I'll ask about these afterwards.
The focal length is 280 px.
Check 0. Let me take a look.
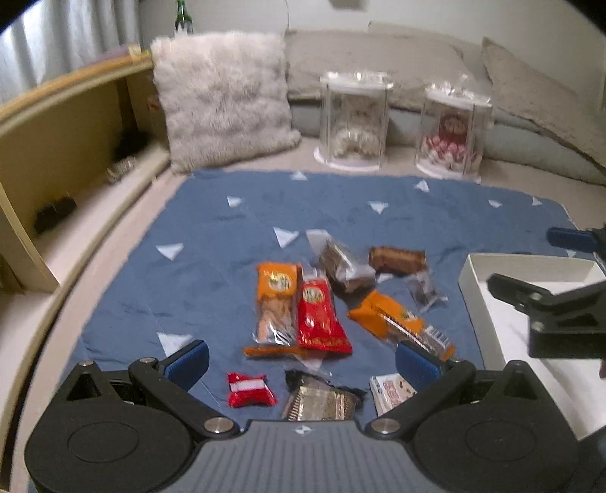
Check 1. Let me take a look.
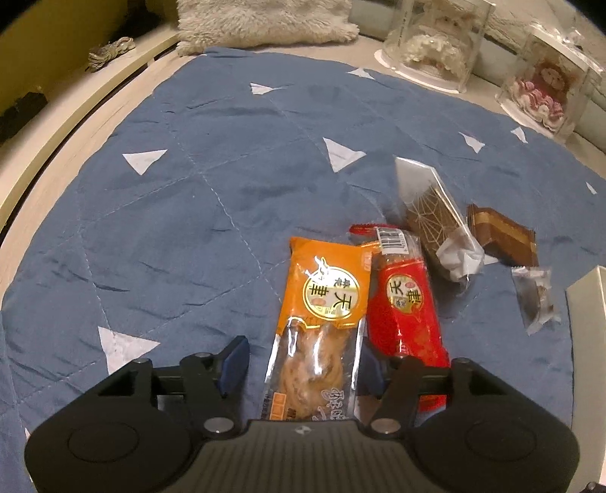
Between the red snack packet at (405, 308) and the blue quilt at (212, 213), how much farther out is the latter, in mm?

Approx. 37 mm

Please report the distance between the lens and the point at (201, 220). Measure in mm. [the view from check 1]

Approx. 187 mm

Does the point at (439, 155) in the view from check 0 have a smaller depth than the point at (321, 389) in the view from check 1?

No

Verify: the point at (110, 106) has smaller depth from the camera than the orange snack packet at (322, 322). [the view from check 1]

No

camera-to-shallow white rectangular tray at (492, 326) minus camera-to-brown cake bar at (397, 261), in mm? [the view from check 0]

Approx. -134 mm

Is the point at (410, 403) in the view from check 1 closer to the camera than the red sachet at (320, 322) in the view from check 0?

Yes

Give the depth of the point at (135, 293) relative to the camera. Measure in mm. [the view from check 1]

Approx. 157 mm

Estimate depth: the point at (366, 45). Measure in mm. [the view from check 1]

Approx. 445 mm

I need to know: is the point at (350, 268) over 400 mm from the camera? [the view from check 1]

No

